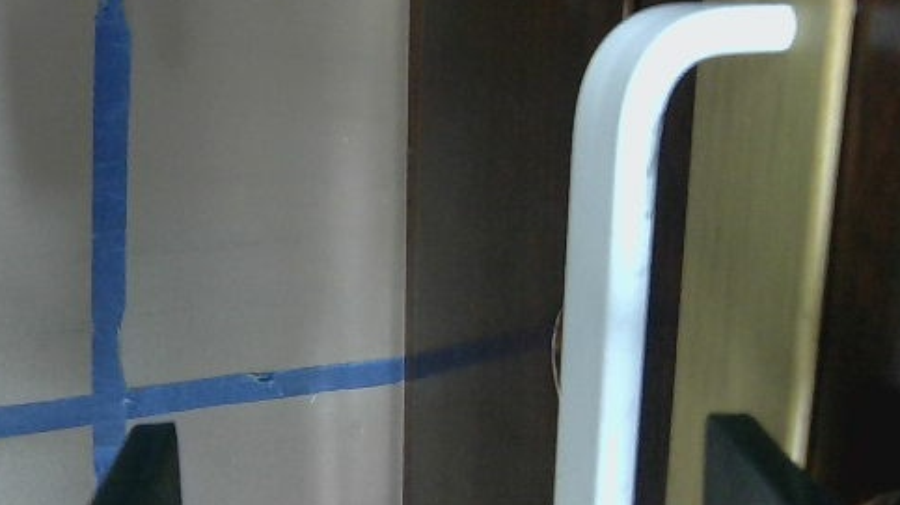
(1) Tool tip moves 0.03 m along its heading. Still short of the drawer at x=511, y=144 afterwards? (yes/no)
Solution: Yes.
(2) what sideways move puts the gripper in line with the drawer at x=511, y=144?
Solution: 0.025 m to the right.
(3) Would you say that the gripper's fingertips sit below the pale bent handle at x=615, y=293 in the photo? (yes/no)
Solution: Yes.
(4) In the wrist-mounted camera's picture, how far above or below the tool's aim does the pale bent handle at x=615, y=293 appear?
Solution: 0.034 m up.
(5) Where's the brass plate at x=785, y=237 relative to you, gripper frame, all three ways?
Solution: 0.056 m to the right, 0.041 m up, 0.014 m back.
